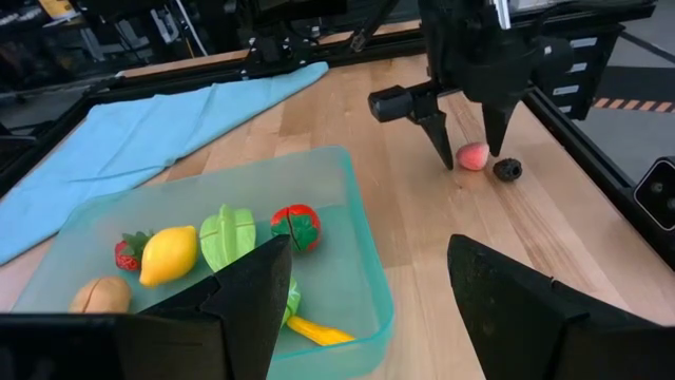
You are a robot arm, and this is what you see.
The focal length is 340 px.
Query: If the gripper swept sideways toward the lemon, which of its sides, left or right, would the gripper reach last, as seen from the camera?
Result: Left
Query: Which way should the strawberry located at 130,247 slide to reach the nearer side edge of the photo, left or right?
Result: Left
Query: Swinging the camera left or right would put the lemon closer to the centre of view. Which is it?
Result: Left
